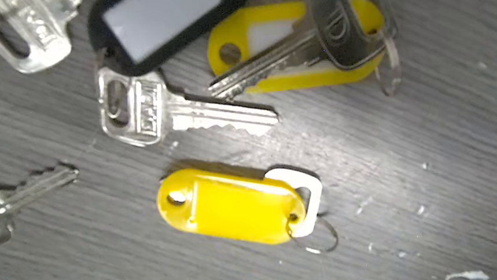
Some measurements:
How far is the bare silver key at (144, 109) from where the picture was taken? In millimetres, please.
Approximately 115mm.
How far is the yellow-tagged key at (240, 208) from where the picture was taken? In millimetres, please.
Approximately 126mm.
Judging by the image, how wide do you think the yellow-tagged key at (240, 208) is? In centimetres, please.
Close to 2.1cm.
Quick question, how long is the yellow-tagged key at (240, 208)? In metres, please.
Around 0.054m long.
